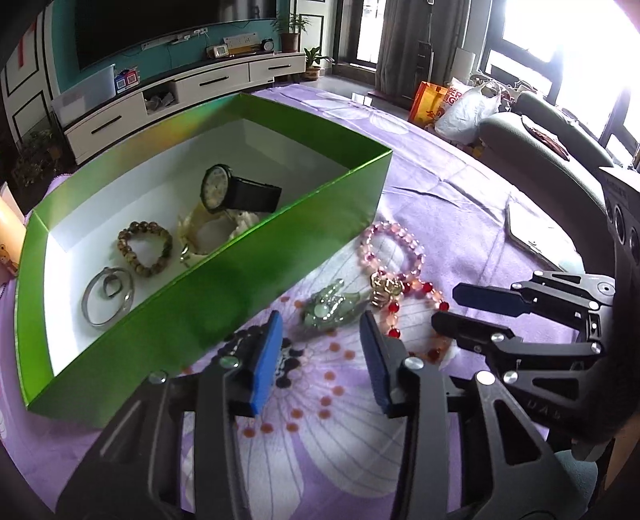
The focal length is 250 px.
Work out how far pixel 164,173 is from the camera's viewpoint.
22.7 centimetres
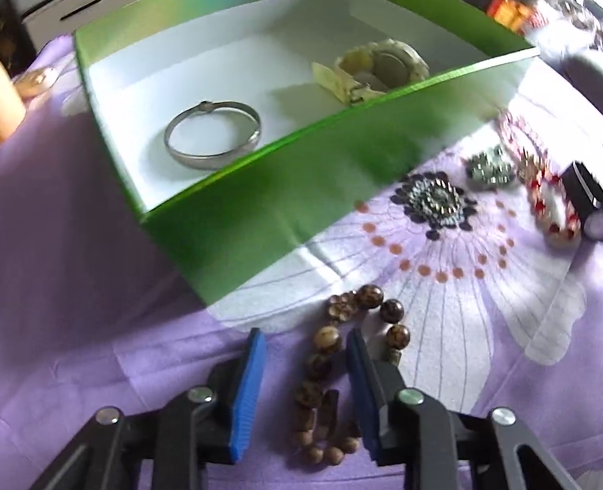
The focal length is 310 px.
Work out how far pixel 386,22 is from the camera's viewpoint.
25.3 centimetres
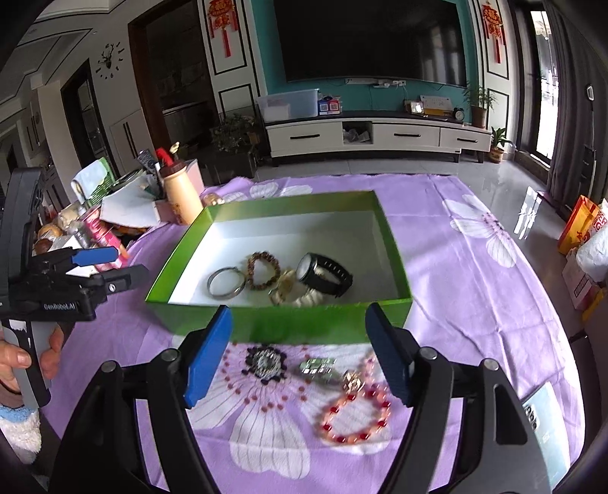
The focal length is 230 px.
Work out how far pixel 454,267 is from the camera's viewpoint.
28.4 centimetres
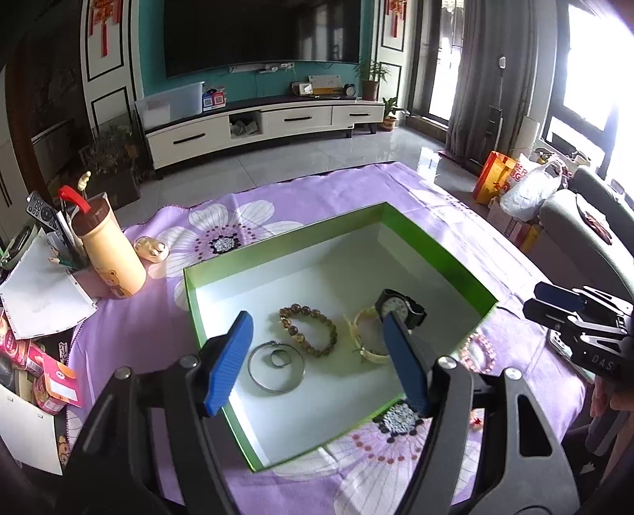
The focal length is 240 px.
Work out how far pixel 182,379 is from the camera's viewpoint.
6.1 centimetres
